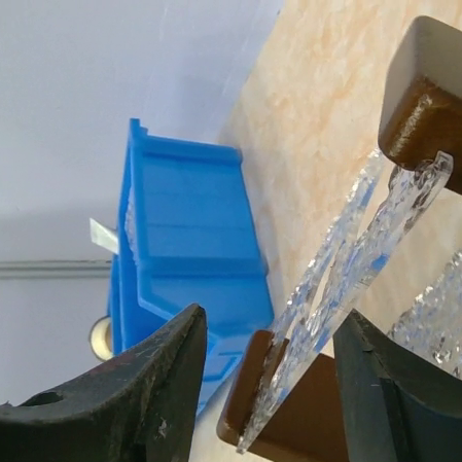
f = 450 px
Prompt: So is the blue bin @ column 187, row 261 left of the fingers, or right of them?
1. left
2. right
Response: 1. left

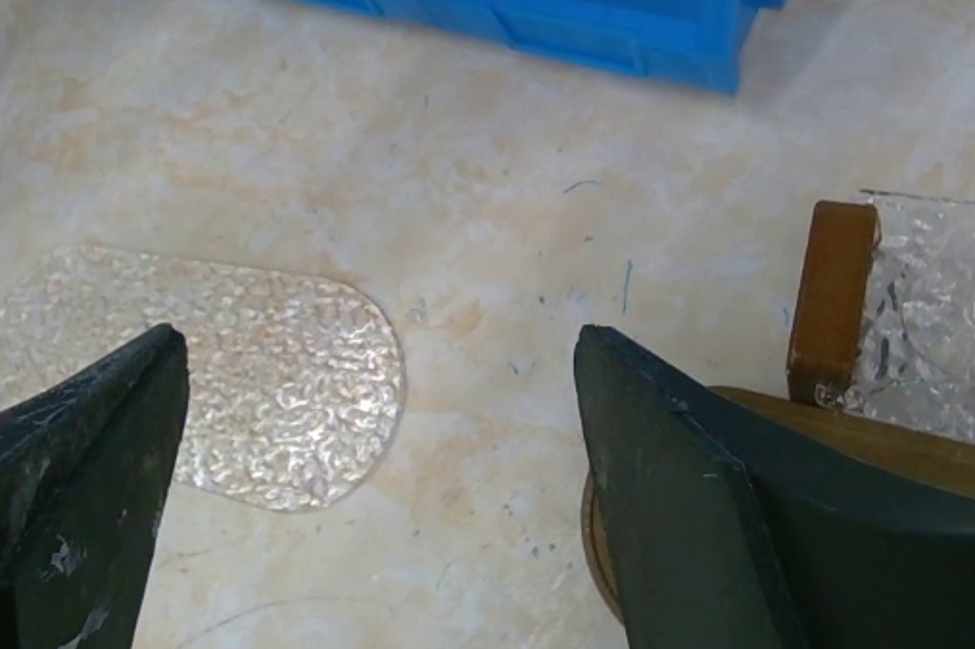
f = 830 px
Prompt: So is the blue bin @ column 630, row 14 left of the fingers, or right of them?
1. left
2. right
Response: 2. right

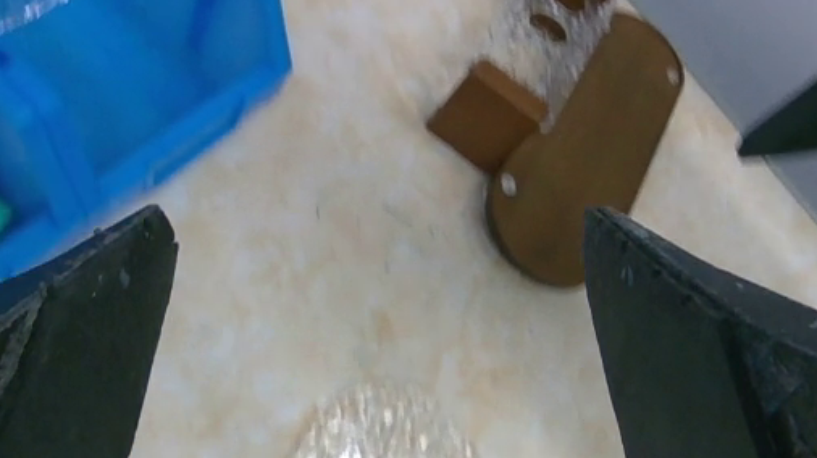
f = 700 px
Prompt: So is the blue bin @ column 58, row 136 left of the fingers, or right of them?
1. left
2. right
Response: 1. left

